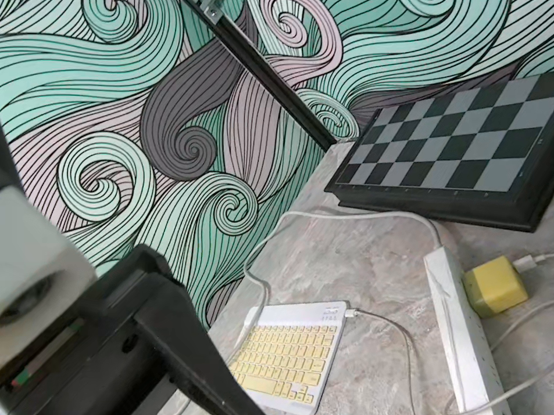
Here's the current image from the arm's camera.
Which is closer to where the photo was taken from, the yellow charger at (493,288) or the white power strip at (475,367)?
The white power strip.

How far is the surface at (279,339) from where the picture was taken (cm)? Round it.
Approximately 60 cm.

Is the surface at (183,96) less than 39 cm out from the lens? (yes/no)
No.

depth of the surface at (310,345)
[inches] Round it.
Approximately 21 in.

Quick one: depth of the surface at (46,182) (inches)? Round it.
Approximately 28 in.

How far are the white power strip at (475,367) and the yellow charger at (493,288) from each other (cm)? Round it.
Approximately 8 cm.

